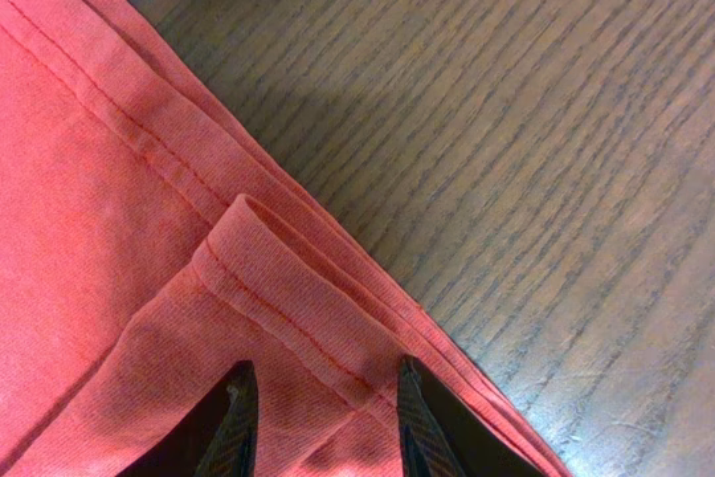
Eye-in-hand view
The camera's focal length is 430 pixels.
<question>If the gripper moves 4 centimeters in the direction it points, is it still short of the fabric seen at (126, 259), or not?
[A] No [B] Yes</question>
<answer>A</answer>
<question>For alignment with the fabric seen at (126, 259), what lateral step should the arm take?
[A] 5.0 centimeters right [B] 5.0 centimeters left</question>
<answer>B</answer>
